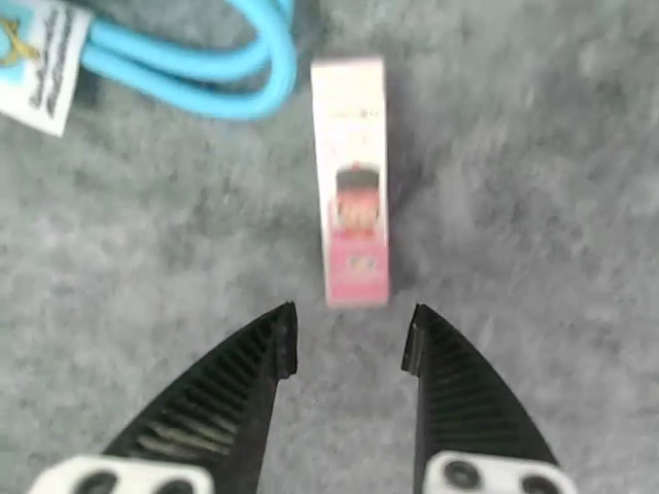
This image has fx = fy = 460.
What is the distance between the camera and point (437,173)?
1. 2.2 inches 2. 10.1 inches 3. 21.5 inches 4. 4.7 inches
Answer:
4
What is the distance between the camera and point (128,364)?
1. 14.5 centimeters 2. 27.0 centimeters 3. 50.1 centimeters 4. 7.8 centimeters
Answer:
1
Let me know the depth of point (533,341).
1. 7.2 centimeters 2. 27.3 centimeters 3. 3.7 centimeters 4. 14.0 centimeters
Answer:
4
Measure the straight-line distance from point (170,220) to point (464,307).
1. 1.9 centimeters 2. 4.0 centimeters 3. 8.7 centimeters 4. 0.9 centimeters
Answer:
3
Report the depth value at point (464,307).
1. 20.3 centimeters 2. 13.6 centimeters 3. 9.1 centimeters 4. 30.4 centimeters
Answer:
2
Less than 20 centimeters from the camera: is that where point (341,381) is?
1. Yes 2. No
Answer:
1
